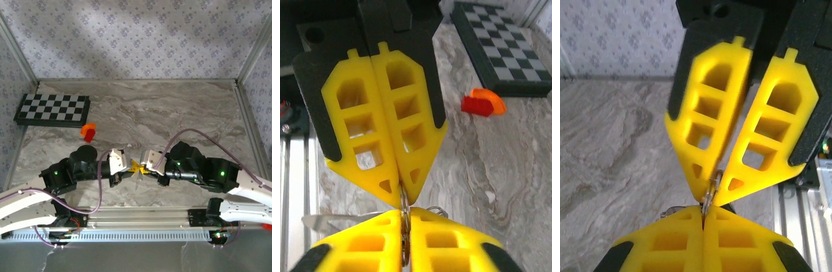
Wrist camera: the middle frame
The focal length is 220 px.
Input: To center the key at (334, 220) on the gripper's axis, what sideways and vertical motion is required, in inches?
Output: 4.1 in left and 7.2 in down
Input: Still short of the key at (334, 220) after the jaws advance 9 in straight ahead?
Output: no
